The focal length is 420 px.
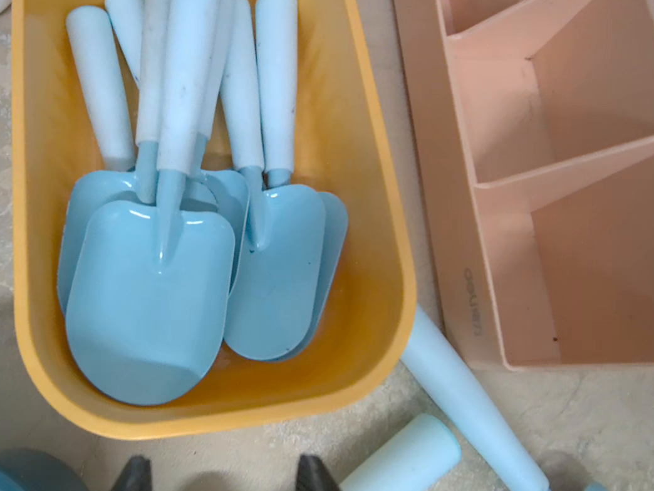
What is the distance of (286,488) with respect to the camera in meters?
0.222

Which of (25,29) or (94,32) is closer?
(25,29)

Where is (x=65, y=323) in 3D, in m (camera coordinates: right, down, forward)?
(-0.117, 0.033, 0.167)

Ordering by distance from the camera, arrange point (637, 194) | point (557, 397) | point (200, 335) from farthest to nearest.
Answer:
1. point (557, 397)
2. point (637, 194)
3. point (200, 335)

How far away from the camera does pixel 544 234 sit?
28.2cm

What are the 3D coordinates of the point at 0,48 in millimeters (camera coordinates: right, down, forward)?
(-204, -117, 227)

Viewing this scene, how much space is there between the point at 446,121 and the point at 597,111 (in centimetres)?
6.7

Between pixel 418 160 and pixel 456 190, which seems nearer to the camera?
pixel 456 190

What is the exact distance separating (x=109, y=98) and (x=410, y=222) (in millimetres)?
190

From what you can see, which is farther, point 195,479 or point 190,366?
point 195,479

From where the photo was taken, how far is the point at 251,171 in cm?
22.8

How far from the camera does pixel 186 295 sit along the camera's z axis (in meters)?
0.190

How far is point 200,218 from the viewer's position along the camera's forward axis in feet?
0.654

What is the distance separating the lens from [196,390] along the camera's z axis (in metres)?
0.188

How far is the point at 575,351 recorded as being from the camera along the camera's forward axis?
0.267 metres

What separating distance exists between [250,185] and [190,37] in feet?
0.250

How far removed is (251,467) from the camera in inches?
8.61

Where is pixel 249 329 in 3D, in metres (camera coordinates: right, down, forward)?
(-0.038, 0.037, 0.198)

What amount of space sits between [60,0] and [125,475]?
9.30 inches

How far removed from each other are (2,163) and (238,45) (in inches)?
5.99

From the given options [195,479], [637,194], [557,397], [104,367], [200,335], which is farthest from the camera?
[557,397]

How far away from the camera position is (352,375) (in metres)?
0.184

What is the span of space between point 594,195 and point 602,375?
0.341 feet
